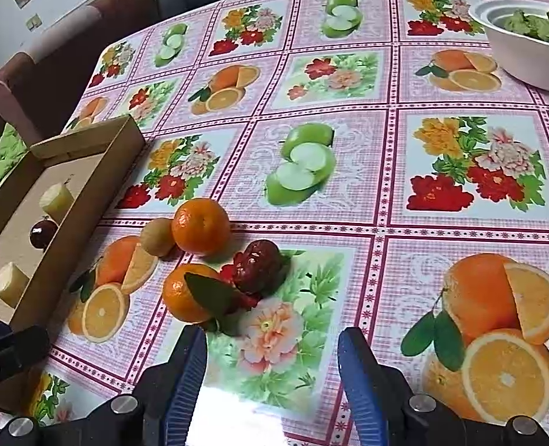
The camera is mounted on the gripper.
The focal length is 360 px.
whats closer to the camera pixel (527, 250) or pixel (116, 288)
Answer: Pretty sure it's pixel (527, 250).
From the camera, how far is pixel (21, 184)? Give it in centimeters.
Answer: Roughly 39.7 cm from the viewpoint.
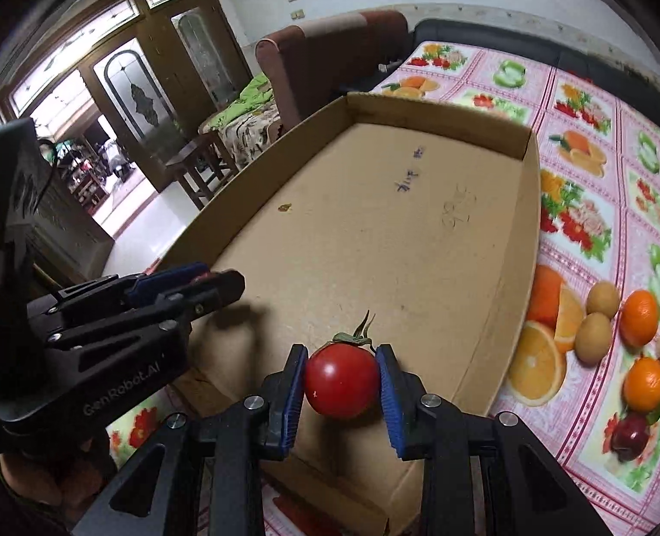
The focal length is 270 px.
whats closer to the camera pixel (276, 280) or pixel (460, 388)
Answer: Pretty sure it's pixel (460, 388).
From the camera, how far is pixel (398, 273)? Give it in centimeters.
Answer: Roughly 15.4 cm from the viewpoint.
